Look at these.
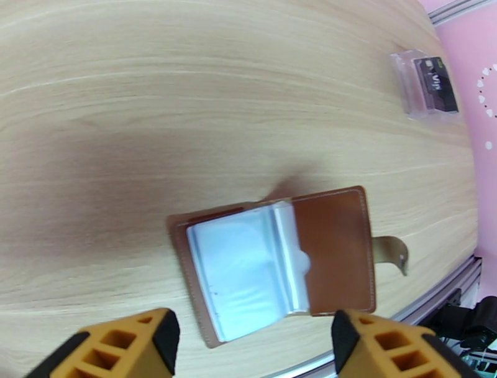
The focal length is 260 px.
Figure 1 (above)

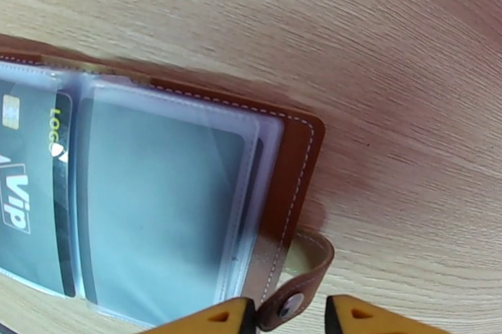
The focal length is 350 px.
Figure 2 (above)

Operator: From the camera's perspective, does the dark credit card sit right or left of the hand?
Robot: left
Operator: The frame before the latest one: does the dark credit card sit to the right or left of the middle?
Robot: right
